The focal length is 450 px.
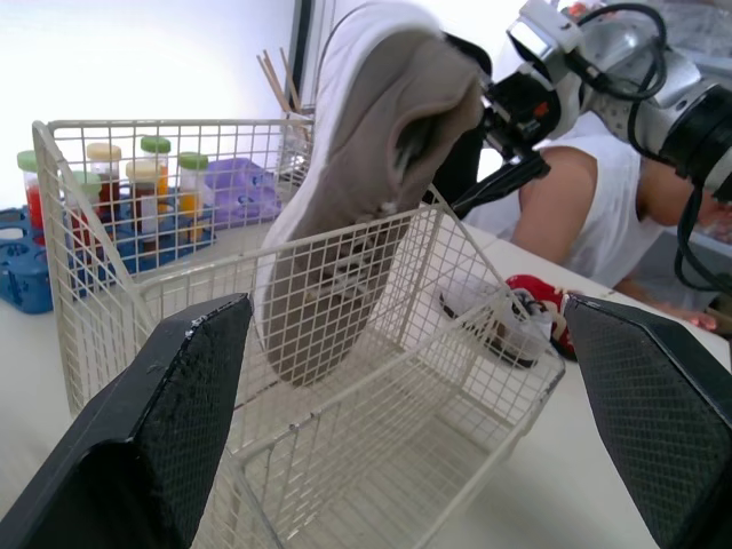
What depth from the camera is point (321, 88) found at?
0.298 m

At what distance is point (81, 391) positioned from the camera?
284 millimetres

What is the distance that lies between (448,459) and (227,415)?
0.325 meters

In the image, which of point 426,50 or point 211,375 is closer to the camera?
point 211,375

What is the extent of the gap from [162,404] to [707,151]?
0.399 m

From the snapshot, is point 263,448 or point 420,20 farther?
point 420,20

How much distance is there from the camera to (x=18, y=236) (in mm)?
448

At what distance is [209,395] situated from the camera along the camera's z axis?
0.076 meters

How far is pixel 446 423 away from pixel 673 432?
354 mm

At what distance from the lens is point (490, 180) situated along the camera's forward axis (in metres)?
0.322

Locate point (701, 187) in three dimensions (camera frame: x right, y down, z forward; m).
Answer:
(0.257, -0.066, 0.343)

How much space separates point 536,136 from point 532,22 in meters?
0.078

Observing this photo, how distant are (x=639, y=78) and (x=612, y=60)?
2.4 centimetres

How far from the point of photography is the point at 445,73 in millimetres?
265

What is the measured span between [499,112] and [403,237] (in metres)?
0.116

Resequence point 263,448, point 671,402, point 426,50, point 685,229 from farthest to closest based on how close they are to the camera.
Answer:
point 685,229, point 426,50, point 263,448, point 671,402

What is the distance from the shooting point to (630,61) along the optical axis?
32.9cm

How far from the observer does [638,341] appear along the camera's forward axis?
0.241 feet

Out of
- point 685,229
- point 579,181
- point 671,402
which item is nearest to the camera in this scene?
point 671,402

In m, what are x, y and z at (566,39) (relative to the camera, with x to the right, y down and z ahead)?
(0.129, -0.151, 0.290)

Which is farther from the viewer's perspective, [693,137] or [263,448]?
[693,137]

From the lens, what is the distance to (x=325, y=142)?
0.282m

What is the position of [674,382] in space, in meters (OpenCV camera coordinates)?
(0.045, 0.016, 0.066)
